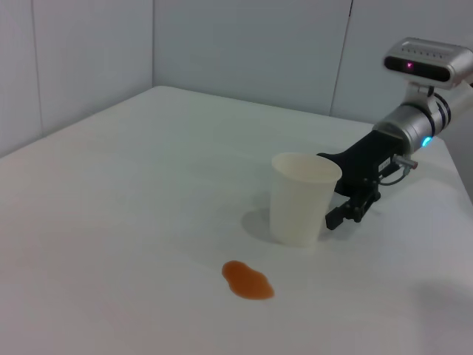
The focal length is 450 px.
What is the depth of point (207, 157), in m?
0.64
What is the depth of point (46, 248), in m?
0.41
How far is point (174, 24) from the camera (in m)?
0.90
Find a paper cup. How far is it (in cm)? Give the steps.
Pixel: (293, 225)
Endpoints: (304, 245), (307, 154)
Size in pixels = sqrt((307 - 304)^2 + (245 - 154)^2) = 91 px
True size ≈ 9.5 cm
Distance = focal length * true size / size in pixels = 450 * 9.5 / 91 = 47.0 cm
